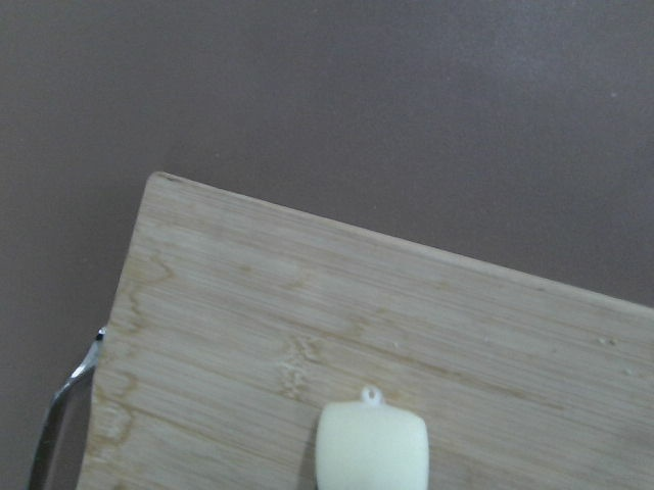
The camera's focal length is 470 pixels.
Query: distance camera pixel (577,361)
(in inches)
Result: About 6.0 in.
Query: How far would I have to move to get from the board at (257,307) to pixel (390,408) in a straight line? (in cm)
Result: That's roughly 5.7 cm.
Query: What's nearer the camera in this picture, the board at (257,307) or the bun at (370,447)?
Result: the bun
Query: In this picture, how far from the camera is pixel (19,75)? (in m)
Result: I'd say 0.205 m.
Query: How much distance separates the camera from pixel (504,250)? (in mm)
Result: That's 174 mm.
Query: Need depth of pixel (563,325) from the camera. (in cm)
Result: It's roughly 15.4 cm from the lens.
